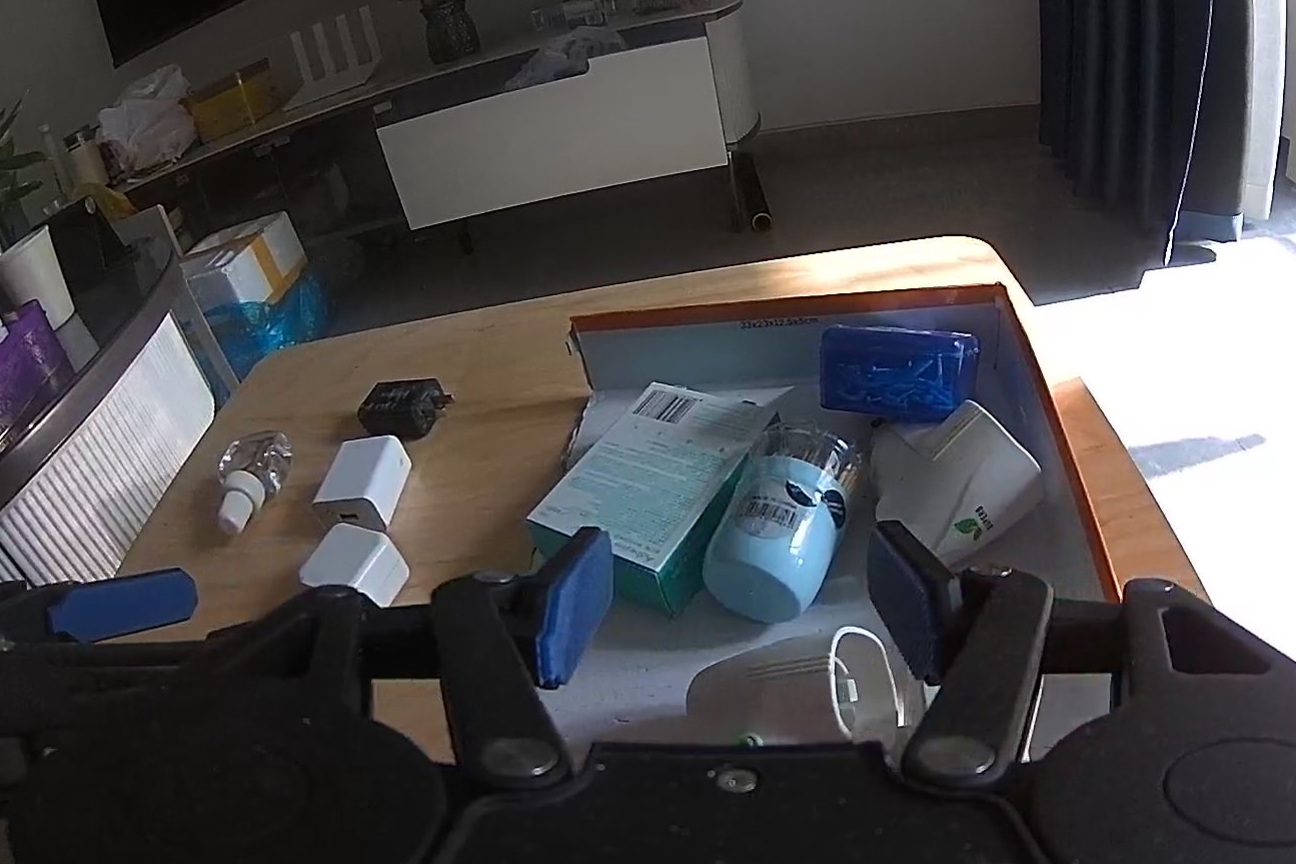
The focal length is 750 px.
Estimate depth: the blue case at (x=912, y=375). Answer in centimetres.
About 28.6 centimetres.
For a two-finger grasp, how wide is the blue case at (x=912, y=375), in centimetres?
About 3.6 centimetres.
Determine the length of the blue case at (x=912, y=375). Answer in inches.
About 2.5 inches.
